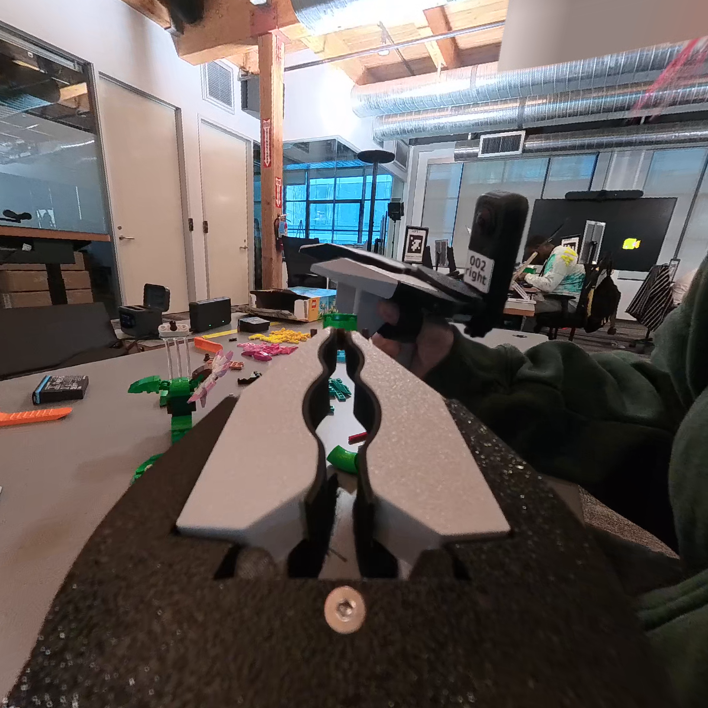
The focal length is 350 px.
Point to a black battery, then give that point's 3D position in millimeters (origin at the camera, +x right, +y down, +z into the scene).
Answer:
(61, 387), at (-307, 36, 351)

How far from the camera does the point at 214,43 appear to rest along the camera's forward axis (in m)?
3.753

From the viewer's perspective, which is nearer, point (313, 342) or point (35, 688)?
point (35, 688)

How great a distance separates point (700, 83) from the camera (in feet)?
12.874

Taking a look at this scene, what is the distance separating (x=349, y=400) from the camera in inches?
16.24

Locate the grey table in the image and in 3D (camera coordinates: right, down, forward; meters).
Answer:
(38, 469), at (-0.229, 0.084, 0.240)

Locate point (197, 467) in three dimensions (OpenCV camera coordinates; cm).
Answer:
(-3.4, 2.5, 7.3)

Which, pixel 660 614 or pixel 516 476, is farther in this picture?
pixel 660 614

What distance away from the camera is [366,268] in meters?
0.262

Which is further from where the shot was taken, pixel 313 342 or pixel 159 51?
pixel 159 51

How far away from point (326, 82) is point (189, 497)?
18.908ft

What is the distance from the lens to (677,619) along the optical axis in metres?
0.143

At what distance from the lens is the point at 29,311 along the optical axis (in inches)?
19.75

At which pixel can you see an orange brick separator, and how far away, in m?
(16,415), 0.299 m

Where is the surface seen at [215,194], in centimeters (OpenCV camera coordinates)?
(-190.0, -213.9, 474.9)

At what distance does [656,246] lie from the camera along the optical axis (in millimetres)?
4715

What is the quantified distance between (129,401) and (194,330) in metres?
0.345

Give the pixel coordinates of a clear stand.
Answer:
[173, 348]

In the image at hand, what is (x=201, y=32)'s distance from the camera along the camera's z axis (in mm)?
3785

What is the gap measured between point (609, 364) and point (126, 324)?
0.714 meters

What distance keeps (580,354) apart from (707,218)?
695.2 cm
